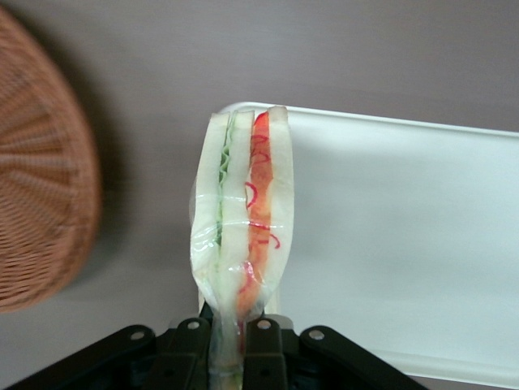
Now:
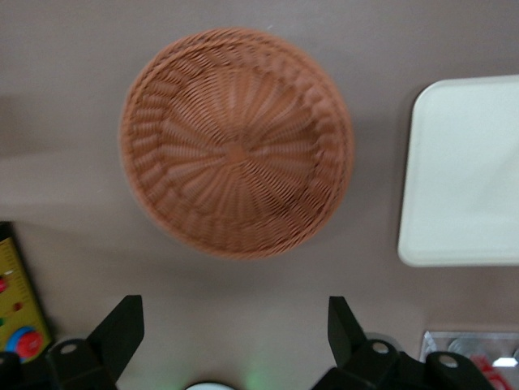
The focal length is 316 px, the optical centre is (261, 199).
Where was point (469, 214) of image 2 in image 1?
[299, 293]
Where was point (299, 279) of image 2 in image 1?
[80, 345]
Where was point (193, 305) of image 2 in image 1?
out of view
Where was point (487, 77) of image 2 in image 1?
[316, 110]
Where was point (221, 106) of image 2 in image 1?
out of view
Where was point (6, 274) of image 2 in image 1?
out of view
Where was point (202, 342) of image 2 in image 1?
out of view
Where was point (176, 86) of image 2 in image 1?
out of view
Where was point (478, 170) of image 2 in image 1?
[307, 236]
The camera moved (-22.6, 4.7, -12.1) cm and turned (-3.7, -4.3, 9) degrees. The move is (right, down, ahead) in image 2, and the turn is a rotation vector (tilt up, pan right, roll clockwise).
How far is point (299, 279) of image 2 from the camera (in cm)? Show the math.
Match in image 1: (80, 345)
Lens distortion: small
Corrected for the turn = (80, 345) rotated by (3.7, 4.3, -9) degrees = (136, 339)
Disparity in x = 136 - 299 = -163 px
Pixels from centre = 136 - 261 = -125 px
Depth = (focal length · move right - pixels from centre · move ahead) / disparity = (316 · (-22.6) - (-125) · (-12.1)) / (-163) = (-7141.6 - 1512.5) / (-163) = -8654.1 / (-163) = 53.1 cm
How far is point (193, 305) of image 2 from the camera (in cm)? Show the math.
Match in image 1: out of view, so can't triangulate
Depth ≈ 56.4 cm
